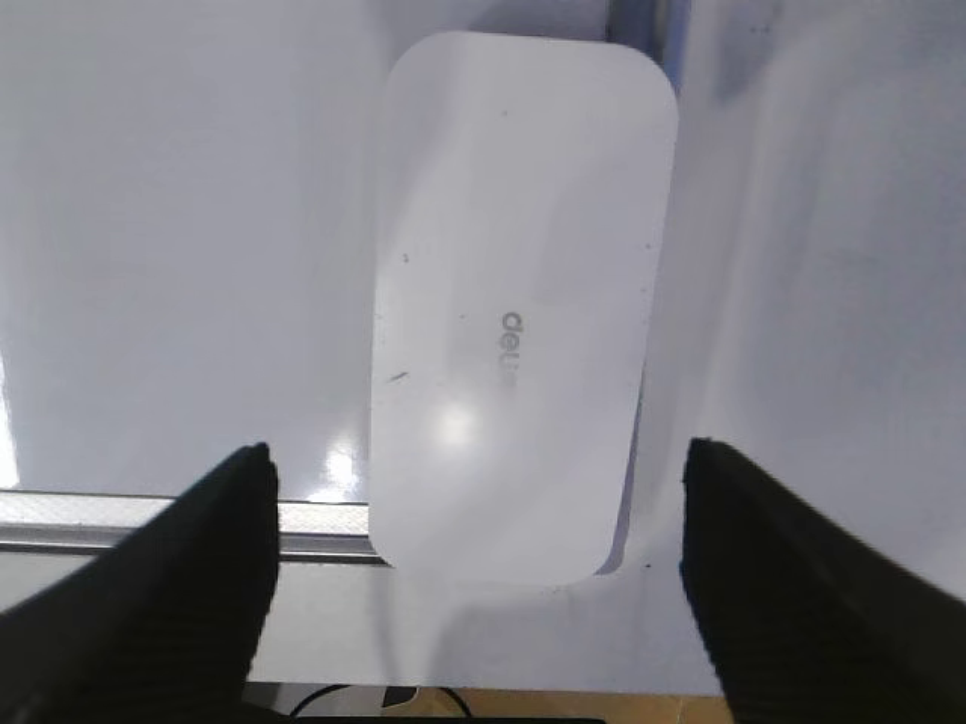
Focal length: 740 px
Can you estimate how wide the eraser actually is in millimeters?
61 millimetres
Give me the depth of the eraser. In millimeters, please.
163 millimetres
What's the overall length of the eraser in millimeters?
133 millimetres
